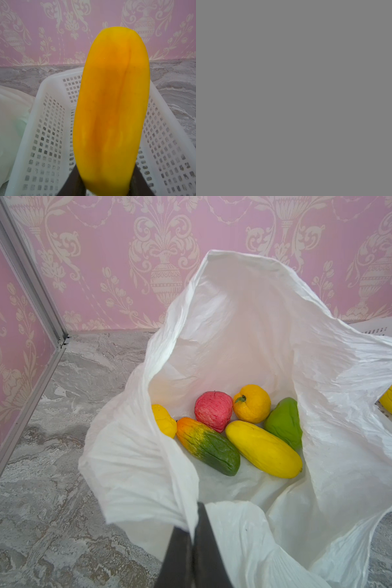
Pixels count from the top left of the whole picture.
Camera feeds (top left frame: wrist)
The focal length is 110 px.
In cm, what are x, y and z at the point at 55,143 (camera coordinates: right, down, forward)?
(-9.4, 9.6, 25.8)

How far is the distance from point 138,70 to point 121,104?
25mm

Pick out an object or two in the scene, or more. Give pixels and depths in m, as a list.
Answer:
- orange fruit (111, 110): 0.065 m

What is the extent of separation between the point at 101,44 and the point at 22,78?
1.800 ft

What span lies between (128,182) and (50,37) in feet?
1.804

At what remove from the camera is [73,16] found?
405 millimetres

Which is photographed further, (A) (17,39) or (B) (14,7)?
(A) (17,39)

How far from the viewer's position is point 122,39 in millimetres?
78

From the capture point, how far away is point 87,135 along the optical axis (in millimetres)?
66

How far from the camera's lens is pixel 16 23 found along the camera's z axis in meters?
0.459

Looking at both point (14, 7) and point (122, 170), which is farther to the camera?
point (14, 7)

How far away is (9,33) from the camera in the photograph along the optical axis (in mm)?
494

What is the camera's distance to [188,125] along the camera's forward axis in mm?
269

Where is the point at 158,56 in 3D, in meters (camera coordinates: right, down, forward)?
(0.270, -0.174, 0.467)

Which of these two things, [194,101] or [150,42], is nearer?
[194,101]

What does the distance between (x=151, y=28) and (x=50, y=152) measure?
19.17 inches

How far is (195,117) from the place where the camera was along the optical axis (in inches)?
10.94

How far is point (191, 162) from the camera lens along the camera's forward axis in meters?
0.144
